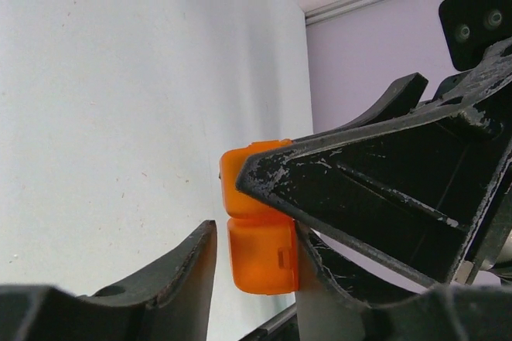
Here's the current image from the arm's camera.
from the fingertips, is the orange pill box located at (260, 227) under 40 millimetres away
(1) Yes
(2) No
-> 1
